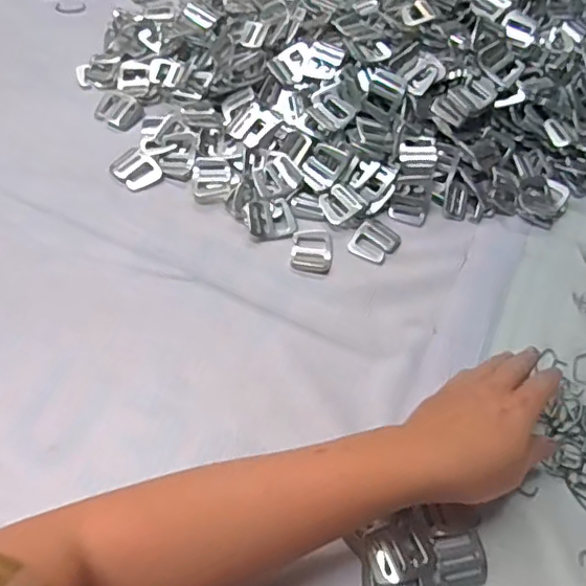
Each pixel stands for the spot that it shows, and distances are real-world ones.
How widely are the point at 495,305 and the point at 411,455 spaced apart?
22.0cm

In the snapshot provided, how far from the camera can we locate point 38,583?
24.7cm

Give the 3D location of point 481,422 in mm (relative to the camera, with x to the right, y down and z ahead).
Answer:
(118, 81, 372)

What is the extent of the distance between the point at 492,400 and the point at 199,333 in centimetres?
22.9

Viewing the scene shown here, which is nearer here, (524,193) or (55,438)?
(55,438)

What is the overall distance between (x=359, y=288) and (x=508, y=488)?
0.679ft

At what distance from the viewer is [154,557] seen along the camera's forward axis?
29.2cm

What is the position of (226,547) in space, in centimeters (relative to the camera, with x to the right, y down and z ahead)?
(-3.4, 12.9, 30.5)

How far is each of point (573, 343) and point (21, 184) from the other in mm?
507

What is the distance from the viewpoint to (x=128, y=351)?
47.0 centimetres

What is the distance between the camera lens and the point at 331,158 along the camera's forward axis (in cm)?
56.4

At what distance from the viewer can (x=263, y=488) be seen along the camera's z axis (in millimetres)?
321

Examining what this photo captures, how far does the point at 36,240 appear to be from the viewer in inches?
19.92

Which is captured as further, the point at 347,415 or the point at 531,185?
the point at 531,185

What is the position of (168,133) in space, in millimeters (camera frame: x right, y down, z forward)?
(-120, -155, 576)

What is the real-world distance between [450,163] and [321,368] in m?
0.246

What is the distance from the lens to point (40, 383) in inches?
17.70

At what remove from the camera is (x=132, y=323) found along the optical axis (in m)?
0.479

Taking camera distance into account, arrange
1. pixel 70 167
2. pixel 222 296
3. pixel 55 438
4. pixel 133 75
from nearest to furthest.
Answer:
pixel 55 438
pixel 222 296
pixel 70 167
pixel 133 75

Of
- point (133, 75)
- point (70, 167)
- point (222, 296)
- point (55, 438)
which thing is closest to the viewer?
point (55, 438)

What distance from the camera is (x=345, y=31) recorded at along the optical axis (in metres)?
0.599

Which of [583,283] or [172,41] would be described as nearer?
[583,283]

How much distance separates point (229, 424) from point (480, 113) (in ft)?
1.250
